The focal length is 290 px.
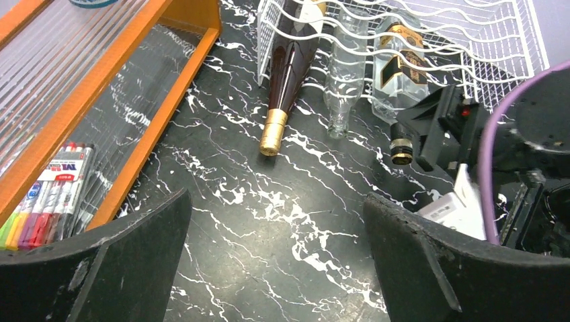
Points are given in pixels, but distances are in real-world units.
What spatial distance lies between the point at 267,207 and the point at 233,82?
22.7 cm

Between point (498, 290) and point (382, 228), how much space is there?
0.209 feet

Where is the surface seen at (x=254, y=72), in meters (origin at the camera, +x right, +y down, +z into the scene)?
(-0.044, -0.159, 0.507)

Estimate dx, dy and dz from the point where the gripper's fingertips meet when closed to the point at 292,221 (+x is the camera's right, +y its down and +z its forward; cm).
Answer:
(1.9, 6.1, 24.5)

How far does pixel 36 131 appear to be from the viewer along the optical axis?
25.4 cm

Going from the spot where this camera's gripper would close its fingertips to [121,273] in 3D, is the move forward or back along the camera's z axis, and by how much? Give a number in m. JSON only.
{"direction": "back", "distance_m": 0.064}

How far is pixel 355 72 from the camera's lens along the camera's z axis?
1.462 ft

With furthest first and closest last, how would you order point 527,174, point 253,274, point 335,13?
1. point 335,13
2. point 253,274
3. point 527,174

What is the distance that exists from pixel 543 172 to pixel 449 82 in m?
0.33

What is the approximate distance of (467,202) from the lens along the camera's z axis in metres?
0.26

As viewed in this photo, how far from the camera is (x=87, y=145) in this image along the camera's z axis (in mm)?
393

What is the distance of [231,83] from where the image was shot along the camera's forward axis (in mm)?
492

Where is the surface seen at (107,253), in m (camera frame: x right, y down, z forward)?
(-0.047, 0.025, 0.079)

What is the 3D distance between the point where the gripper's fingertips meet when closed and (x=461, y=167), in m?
0.21

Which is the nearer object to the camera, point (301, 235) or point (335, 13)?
point (301, 235)

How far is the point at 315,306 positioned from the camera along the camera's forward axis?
1.148 ft

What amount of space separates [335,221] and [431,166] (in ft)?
0.51

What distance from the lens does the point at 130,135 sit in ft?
1.42

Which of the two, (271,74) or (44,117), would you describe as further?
(271,74)

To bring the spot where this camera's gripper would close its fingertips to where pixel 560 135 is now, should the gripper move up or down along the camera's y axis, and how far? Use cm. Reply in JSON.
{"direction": "up", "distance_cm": 3.7}

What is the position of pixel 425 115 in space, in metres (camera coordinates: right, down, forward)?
(0.168, -0.056, 0.333)

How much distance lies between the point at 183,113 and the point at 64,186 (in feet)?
0.62

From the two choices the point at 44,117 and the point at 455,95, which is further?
the point at 455,95

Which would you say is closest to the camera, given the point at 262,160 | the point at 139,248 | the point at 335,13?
the point at 139,248

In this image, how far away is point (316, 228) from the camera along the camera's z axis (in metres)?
0.39

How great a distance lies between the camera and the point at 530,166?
0.819ft

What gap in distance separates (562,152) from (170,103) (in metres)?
0.44
